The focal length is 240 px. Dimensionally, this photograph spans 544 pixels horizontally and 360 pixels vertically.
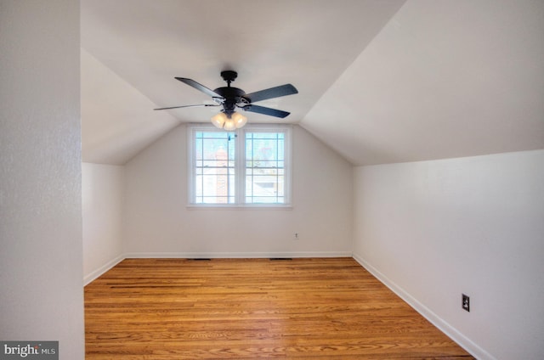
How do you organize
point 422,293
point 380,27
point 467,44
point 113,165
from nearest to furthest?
point 467,44
point 380,27
point 422,293
point 113,165

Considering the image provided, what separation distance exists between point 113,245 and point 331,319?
352cm

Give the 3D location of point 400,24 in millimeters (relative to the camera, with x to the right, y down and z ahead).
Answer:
(746, -904, 1363)

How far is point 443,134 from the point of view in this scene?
193 centimetres

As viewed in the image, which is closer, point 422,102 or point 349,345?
point 422,102

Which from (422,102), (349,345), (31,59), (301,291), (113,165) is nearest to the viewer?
(31,59)

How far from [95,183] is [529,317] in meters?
4.69

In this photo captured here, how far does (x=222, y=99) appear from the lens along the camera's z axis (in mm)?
2051

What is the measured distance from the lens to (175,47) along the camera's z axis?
173 cm

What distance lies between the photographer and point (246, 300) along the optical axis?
9.05 ft

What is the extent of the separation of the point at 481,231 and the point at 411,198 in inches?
35.0

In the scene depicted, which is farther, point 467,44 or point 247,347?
point 247,347

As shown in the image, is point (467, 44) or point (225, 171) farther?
point (225, 171)

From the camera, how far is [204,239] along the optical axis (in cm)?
417

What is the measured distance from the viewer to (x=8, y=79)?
0.58 m

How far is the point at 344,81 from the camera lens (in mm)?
2182

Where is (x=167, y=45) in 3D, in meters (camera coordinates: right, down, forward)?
(-0.76, -0.97, 1.70)

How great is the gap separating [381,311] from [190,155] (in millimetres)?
3643

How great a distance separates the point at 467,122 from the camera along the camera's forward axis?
166 centimetres

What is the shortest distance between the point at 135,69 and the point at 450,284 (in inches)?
135

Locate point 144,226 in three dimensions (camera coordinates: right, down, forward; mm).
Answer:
(-2239, 811, 4117)

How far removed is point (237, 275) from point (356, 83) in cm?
294

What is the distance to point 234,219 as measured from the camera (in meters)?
4.21
